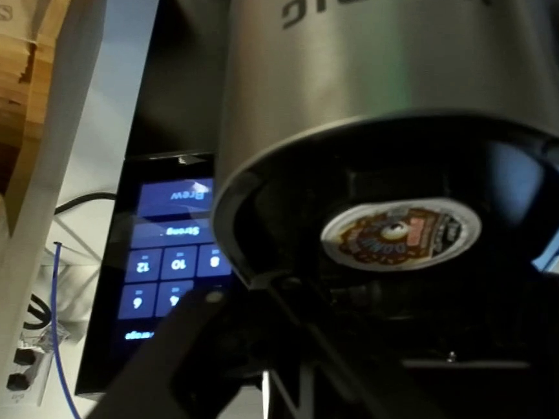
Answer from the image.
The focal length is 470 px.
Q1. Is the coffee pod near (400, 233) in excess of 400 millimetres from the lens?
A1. nope

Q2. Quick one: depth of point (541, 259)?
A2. 168 millimetres

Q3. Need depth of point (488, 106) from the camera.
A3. 103 millimetres

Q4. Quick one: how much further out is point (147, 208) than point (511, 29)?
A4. 132 millimetres

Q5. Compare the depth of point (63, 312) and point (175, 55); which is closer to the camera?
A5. point (175, 55)

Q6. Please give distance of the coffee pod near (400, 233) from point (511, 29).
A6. 70 millimetres

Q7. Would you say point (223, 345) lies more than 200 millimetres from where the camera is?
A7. nope

